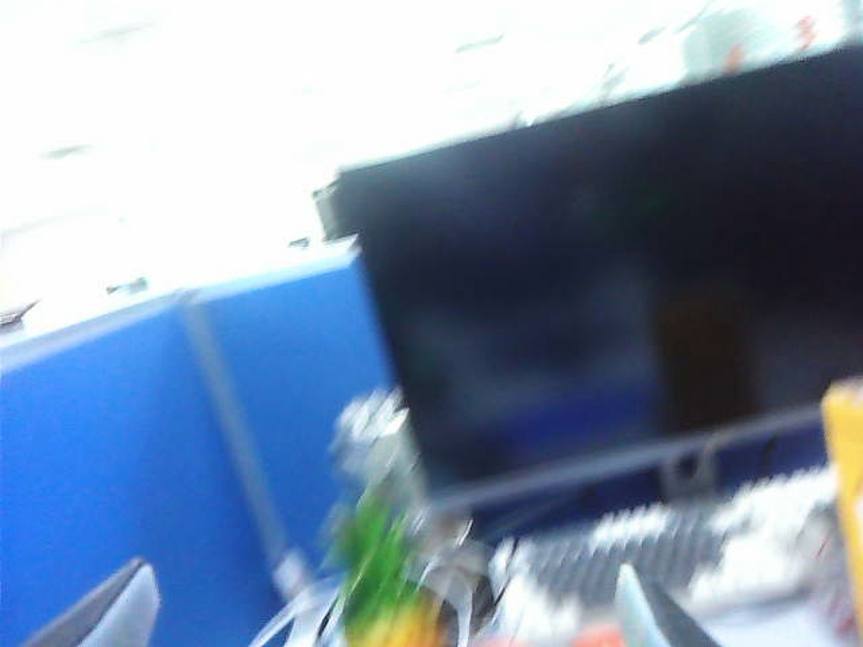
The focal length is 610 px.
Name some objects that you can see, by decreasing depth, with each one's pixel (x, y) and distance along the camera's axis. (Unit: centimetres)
1. blue partition panel: [297, 345], 75.0 cm
2. gray keyboard: [750, 545], 65.6 cm
3. black monitor: [685, 260], 59.0 cm
4. blue partition panel: [113, 452], 51.7 cm

